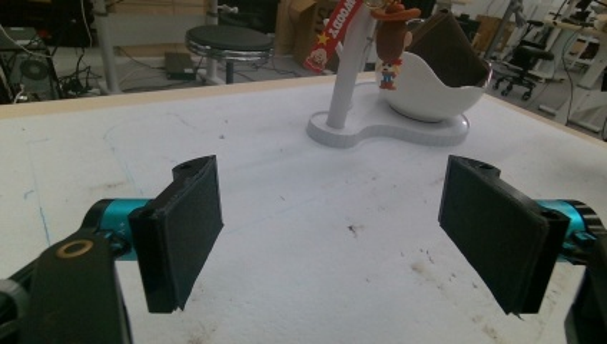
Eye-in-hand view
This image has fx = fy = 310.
z offset the point at (92, 106) from the point at (162, 224) (centimeters):
25
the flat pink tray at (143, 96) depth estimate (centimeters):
not in frame
the stand at (372, 129) z-depth (centimeters):
36
